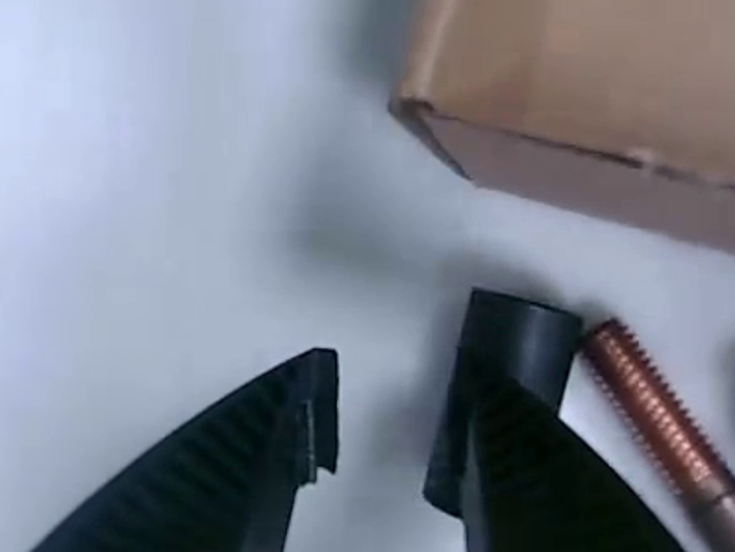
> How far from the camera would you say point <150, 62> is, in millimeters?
168
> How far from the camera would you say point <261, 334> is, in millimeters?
160
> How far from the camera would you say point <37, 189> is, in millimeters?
174
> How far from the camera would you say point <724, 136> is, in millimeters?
141
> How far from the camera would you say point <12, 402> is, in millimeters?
174
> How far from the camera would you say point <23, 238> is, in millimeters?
174
